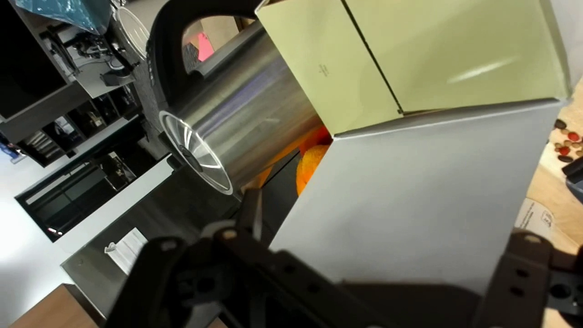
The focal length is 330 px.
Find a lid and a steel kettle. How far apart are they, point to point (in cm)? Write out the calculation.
Lid: pixel (197, 153), depth ≈ 34.4 cm
Steel kettle: pixel (237, 113), depth ≈ 33.9 cm
Difference in the image plane ≈ 5.9 cm
Depth difference = 34.4 − 33.9 = 0.5 cm
Distance = √(difference in the image plane² + depth difference²) = √(5.9² + 0.5²) = 5.9 cm
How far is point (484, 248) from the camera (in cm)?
12.7
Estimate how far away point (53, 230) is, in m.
4.544
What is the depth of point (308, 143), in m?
0.576
